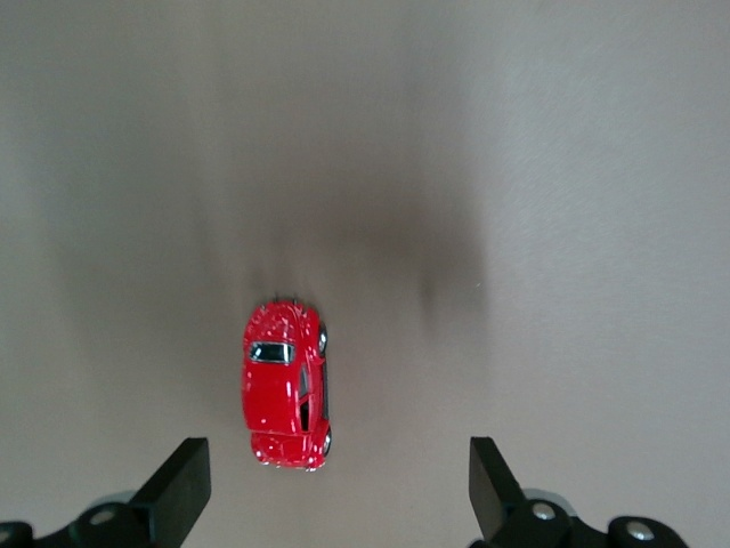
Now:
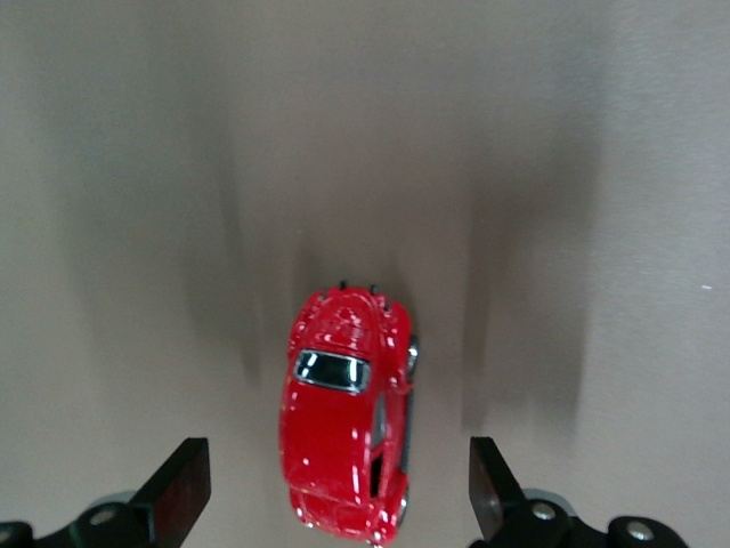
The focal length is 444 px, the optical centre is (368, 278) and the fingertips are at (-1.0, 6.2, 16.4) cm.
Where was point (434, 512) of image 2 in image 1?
[350, 446]
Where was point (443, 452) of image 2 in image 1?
[350, 401]
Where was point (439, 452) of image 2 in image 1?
[348, 401]
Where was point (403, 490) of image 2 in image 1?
[326, 429]
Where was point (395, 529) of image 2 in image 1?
[323, 457]
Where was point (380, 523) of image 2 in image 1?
[312, 452]
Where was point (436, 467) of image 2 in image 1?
[347, 412]
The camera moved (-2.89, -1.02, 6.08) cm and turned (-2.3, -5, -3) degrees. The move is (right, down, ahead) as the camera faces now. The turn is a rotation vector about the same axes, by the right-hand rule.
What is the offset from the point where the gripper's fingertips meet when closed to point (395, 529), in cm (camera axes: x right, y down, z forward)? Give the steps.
Match in image 1: (323, 457)
Lens distortion: small
Corrected for the turn = (323, 457) rotated by (2.3, 5, 3) degrees = (354, 434)
Shift in y = 434 − 529 = -95 px
Pixels from centre = 434 − 278 = 156 px
Depth = (focal length × move down − pixels from centre × move ahead) ÷ shift = (444 × (-1.02) − 156 × 6.08) ÷ (-95) = (-452.88 − 948.48) ÷ (-95) = -1401.36 ÷ (-95) = 14.8 cm
Right of the camera = (x − centre x) × depth ÷ focal length = (395 − 368) × 14.8 ÷ 444 = 0.9 cm
Down from the camera = (y − centre y) × depth ÷ focal length = (529 − 278) × 14.8 ÷ 444 = 8.4 cm
Offset = (right, down, depth) − fingertips = (0.9, 8.4, 14.8) − (-1.0, 6.2, 16.4) = (1.9, 2.2, -1.6) cm
If I closed now, would that point be between the fingertips? no
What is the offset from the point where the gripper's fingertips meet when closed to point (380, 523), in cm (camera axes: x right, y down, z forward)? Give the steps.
Match in image 1: (312, 452)
Lens distortion: small
Corrected for the turn = (312, 452) rotated by (2.3, 5, 3) degrees = (343, 428)
Shift in y = 428 − 523 = -95 px
Pixels from centre = 428 − 278 = 150 px
Depth = (focal length × move down − pixels from centre × move ahead) ÷ shift = (444 × (-1.02) − 150 × 6.08) ÷ (-95) = (-452.88 − 912) ÷ (-95) = -1364.88 ÷ (-95) = 14.4 cm
Right of the camera = (x − centre x) × depth ÷ focal length = (380 − 368) × 14.4 ÷ 444 = 0.4 cm
Down from the camera = (y − centre y) × depth ÷ focal length = (523 − 278) × 14.4 ÷ 444 = 7.9 cm
Offset = (right, down, depth) − fingertips = (0.4, 7.9, 14.4) − (-1.0, 6.2, 16.4) = (1.4, 1.7, -2.0) cm
If I closed now, would that point be between the fingertips? maybe
